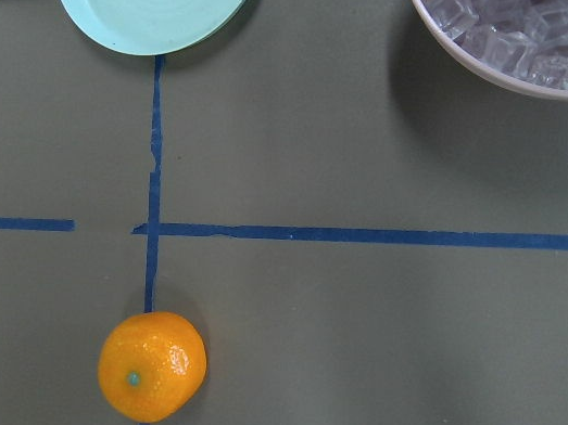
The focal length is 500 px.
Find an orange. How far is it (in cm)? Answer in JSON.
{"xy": [151, 370], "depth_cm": 33.8}
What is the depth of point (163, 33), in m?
0.41
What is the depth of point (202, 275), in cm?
39.3
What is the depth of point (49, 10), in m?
0.44
